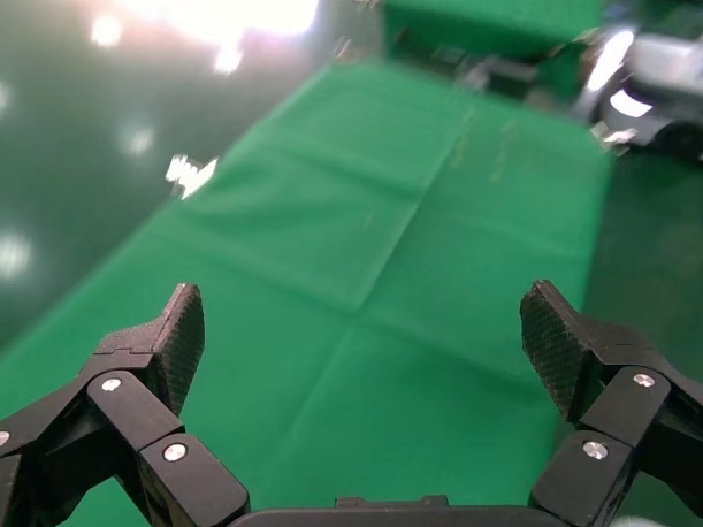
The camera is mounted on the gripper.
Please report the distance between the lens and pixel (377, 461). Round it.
52 cm
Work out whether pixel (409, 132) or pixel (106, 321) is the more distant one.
pixel (409, 132)
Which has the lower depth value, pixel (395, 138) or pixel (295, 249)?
pixel (295, 249)
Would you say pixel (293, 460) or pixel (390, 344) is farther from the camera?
pixel (390, 344)
